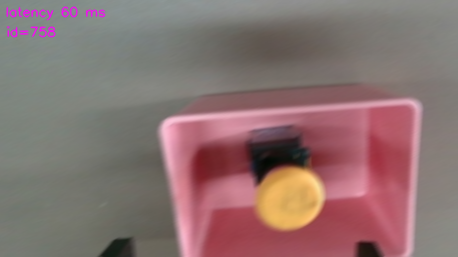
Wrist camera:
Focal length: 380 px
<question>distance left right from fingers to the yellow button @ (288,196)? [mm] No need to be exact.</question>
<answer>20 right</answer>
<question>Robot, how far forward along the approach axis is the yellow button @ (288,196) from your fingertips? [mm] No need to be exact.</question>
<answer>45</answer>
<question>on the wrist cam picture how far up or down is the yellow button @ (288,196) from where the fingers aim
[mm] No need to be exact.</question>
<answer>9 up</answer>
